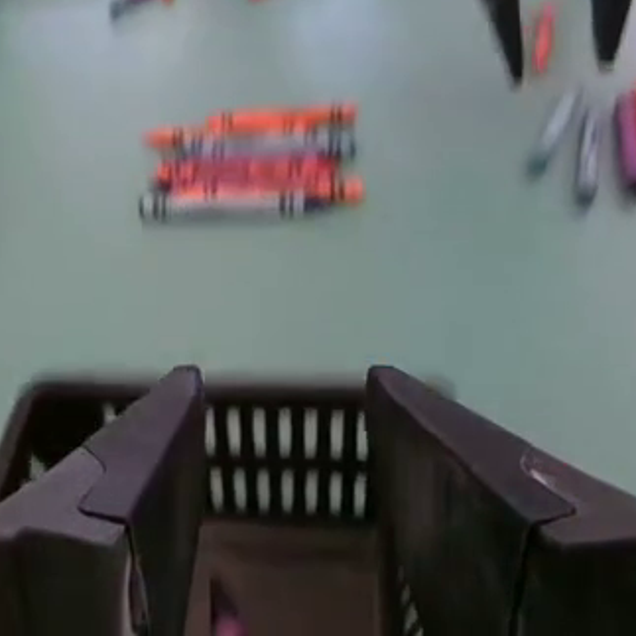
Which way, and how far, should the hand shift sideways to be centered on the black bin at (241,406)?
left: 0.006 meters
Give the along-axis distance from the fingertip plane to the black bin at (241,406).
about 0.054 meters
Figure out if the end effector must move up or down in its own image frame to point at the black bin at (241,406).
down
